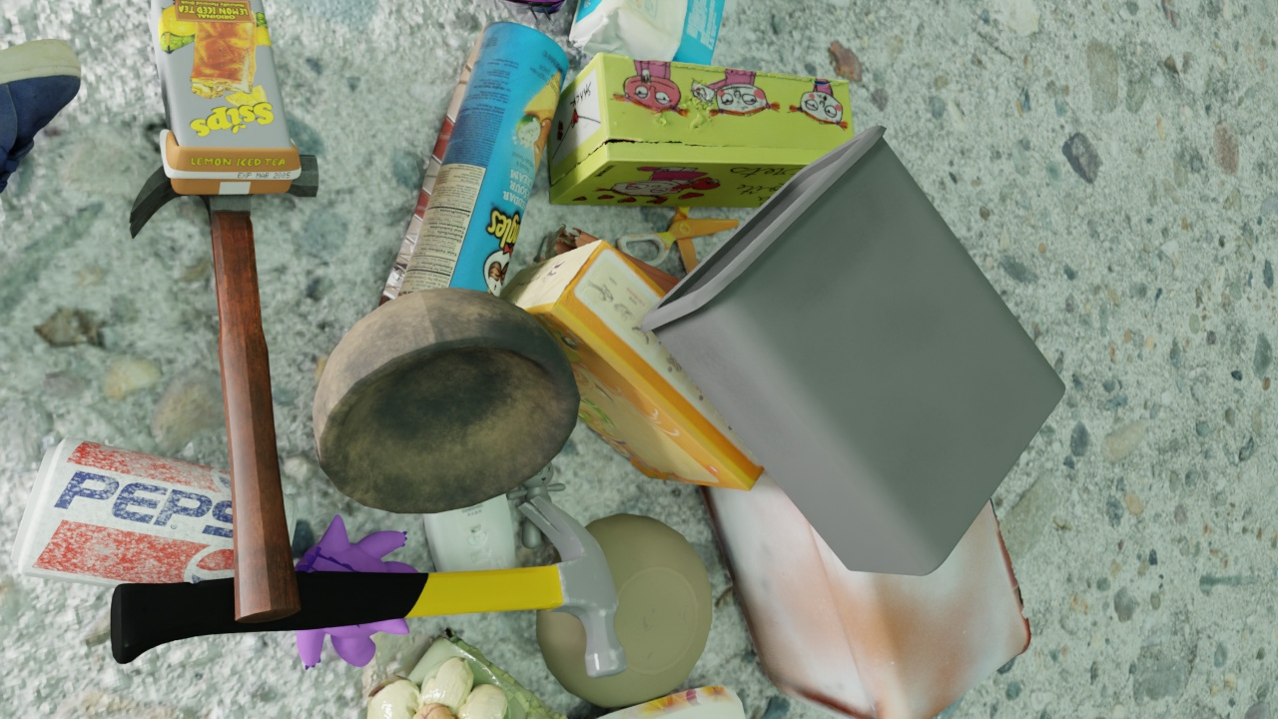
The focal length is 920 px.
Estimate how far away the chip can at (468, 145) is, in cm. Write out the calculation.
Edges: (534, 28), (441, 287)
Actual size across the line of sight ≈ 19.6 cm
Size in the image = √((534 - 441)² + (287 - 28)²) = 275 px
Depth = focal length · actual size / size in the image = 920 · 19.6 / 275 = 65.6 cm
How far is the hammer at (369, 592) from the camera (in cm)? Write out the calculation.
Edges: (115, 588), (616, 602)
Actual size across the line of sight ≈ 31.1 cm
Size in the image = √((616 - 115)² + (602 - 588)²) = 501 px
Depth = focal length · actual size / size in the image = 920 · 31.1 / 501 = 57.1 cm
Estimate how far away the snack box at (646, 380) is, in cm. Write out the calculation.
Edges: (586, 242), (748, 490)
Actual size across the line of sight ≈ 21.7 cm
Size in the image = √((748 - 586)² + (490 - 242)²) = 296 px
Depth = focal length · actual size / size in the image = 920 · 21.7 / 296 = 67.4 cm
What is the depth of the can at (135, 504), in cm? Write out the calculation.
Edges: (19, 522), (233, 549)
Actual size across the line of sight ≈ 12.7 cm
Size in the image = √((233 - 19)² + (549 - 522)²) = 216 px
Depth = focal length · actual size / size in the image = 920 · 12.7 / 216 = 54.1 cm
